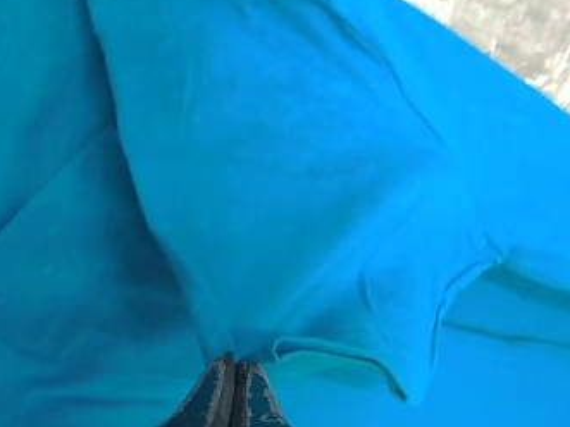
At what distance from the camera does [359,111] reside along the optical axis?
0.266 metres

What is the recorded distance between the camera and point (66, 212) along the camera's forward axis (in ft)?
0.765

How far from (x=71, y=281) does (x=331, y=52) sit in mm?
127

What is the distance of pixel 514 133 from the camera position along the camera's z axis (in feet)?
1.126

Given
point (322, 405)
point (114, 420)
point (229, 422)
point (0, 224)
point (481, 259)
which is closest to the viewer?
point (229, 422)

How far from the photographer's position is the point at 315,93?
0.258m

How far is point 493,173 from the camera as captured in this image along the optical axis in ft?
1.115

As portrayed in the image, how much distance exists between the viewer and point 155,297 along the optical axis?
0.253 metres

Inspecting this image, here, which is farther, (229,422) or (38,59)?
(38,59)

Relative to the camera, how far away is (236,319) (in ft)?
0.783

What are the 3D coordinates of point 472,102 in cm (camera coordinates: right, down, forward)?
(8.7, -5.1, 32.5)

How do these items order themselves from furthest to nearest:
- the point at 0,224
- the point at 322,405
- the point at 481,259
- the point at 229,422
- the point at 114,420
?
1. the point at 481,259
2. the point at 322,405
3. the point at 114,420
4. the point at 0,224
5. the point at 229,422

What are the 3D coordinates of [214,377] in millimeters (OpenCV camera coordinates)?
(-13, 31, 126)

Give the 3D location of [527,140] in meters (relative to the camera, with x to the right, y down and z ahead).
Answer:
(0.122, -0.036, 0.349)

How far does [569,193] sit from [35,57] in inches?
10.96

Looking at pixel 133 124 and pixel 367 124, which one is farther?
pixel 367 124

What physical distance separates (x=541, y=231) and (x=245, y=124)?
0.193 meters

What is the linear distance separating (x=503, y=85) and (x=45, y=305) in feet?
0.771

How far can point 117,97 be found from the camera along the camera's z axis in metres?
0.232

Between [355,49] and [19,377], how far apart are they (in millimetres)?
172

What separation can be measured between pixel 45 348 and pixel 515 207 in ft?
0.786

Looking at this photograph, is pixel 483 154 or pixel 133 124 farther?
pixel 483 154

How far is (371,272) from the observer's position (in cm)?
27.2
